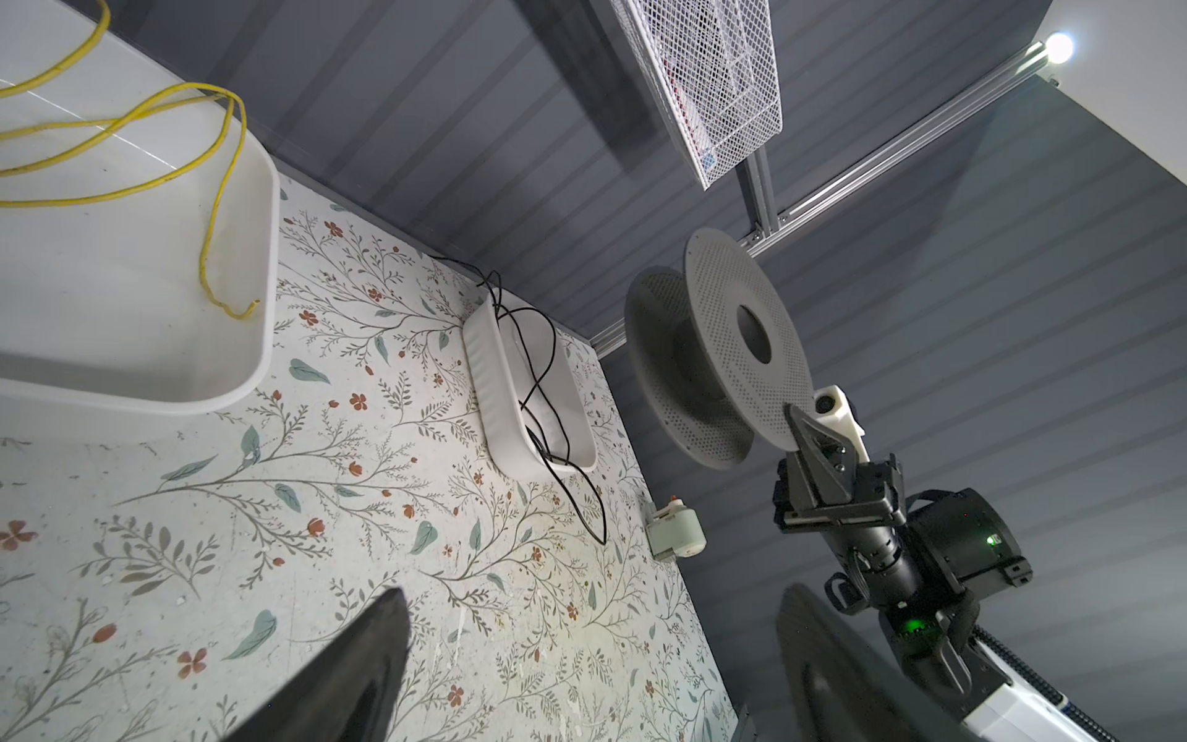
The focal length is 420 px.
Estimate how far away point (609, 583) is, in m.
0.57
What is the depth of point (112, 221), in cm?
27.1
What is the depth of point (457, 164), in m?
0.53
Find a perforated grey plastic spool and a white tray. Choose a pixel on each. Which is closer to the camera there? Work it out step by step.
Perforated grey plastic spool: pixel (706, 428), depth ≈ 37.1 cm
White tray: pixel (121, 351), depth ≈ 24.4 cm
Comparison: 24.4 < 37.1
Closer: white tray
